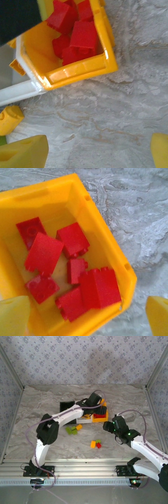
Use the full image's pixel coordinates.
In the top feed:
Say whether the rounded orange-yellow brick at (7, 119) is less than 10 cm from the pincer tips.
No.

